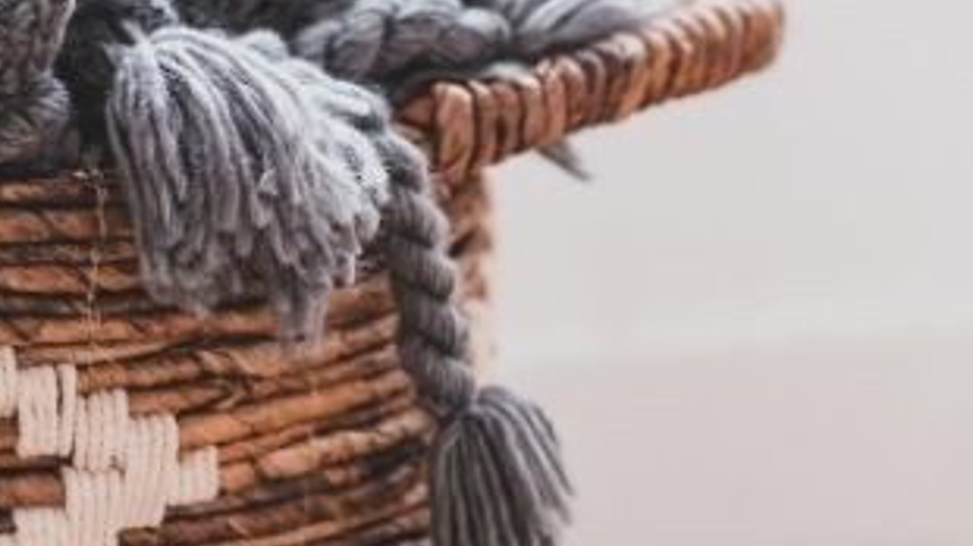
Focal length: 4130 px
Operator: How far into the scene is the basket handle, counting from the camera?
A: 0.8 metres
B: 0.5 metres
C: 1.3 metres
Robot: C
